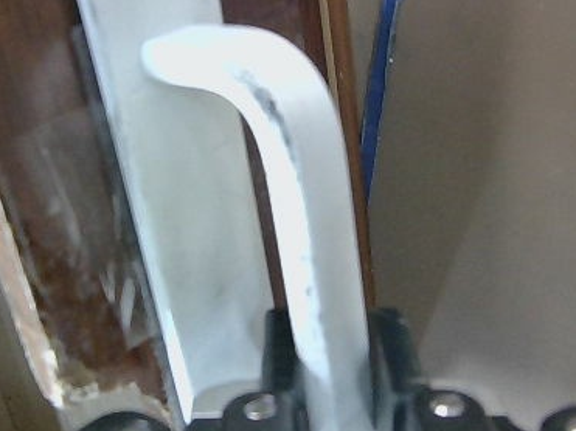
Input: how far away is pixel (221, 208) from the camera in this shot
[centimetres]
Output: 14.1 cm
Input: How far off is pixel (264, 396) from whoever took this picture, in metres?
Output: 0.115 m
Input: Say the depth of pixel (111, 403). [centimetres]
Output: 14.8 cm
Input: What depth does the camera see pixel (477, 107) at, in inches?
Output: 10.6 in
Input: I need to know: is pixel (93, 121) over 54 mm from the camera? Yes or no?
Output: yes
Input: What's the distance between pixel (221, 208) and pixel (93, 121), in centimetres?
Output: 3.0 cm
